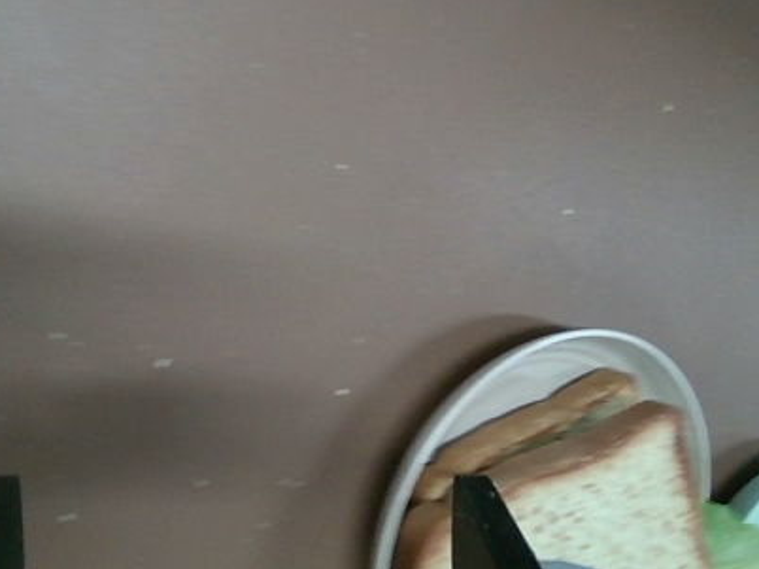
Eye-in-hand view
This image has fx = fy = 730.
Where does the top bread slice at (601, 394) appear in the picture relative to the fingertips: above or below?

above

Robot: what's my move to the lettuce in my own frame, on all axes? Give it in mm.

right: 234 mm, down: 118 mm, forward: 180 mm

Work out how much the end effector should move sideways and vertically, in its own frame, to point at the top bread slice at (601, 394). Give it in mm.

right: 158 mm, down: 38 mm

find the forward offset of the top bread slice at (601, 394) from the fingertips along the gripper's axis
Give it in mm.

roughly 175 mm

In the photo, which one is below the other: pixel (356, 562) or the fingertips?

pixel (356, 562)

